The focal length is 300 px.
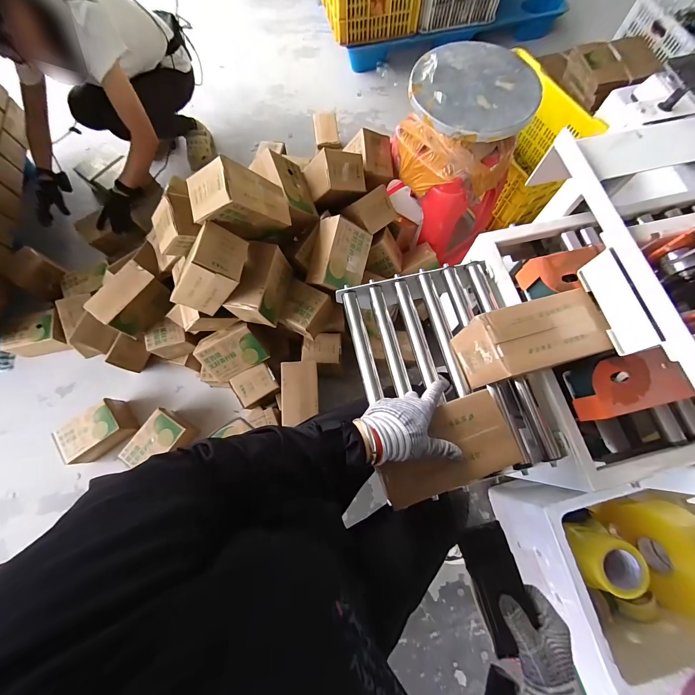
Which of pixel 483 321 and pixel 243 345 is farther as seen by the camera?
pixel 243 345

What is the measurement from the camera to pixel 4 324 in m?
1.057

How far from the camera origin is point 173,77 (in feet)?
3.771

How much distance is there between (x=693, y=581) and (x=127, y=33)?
85.03 inches

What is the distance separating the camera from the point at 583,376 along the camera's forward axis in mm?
518

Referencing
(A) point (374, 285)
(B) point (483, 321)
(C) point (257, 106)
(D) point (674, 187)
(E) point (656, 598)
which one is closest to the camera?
(B) point (483, 321)

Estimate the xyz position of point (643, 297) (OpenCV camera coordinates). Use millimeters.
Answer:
(379, -64, 389)

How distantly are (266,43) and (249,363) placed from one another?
5.665 ft

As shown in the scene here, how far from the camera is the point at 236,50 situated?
1.520m

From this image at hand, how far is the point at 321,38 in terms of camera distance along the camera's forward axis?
167.8 centimetres

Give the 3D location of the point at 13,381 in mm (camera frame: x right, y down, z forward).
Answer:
(-1151, 119, 1054)

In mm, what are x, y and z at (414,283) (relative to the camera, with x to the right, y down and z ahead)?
(139, -134, 637)

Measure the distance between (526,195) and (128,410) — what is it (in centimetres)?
154.7

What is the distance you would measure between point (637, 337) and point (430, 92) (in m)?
0.708

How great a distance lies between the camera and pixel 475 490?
39.61 inches

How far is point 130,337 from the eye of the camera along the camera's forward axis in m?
0.915

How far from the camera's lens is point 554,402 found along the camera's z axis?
546 millimetres

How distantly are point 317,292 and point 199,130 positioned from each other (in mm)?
1075

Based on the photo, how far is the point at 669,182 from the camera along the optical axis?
3.299 ft

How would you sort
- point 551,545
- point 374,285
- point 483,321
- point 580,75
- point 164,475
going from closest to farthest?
point 164,475, point 483,321, point 374,285, point 551,545, point 580,75

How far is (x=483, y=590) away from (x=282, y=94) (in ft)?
6.480

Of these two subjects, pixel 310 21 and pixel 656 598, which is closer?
pixel 656 598

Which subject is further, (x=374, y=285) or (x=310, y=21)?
(x=310, y=21)
